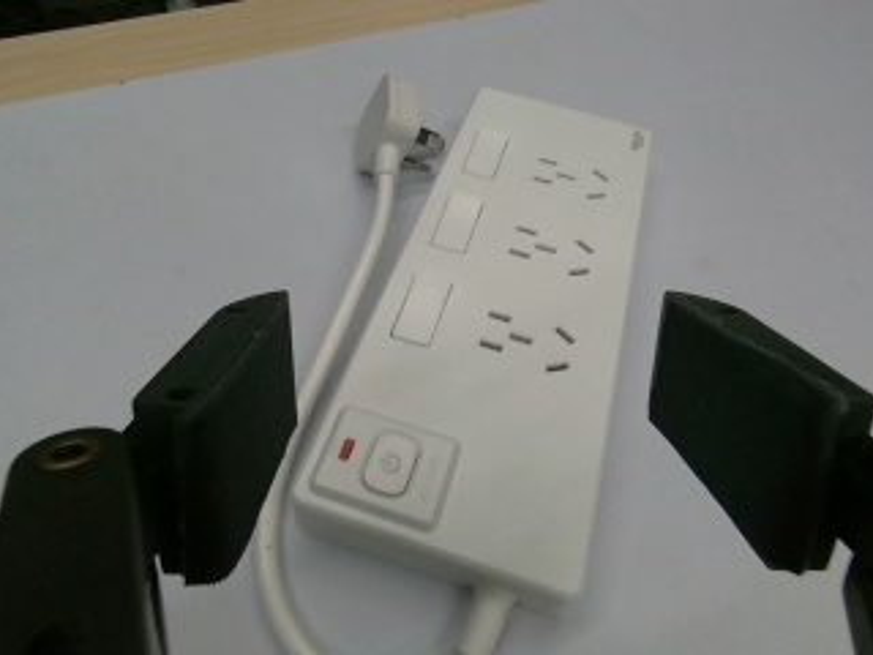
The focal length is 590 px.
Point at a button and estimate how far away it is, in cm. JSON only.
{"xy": [394, 457], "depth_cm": 17.6}
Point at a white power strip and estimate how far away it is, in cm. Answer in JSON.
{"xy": [451, 478], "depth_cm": 17.6}
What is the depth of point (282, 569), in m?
0.18
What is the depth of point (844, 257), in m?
0.27
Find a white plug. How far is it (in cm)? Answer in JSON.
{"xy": [399, 143], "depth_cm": 25.9}
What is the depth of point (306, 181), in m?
0.28
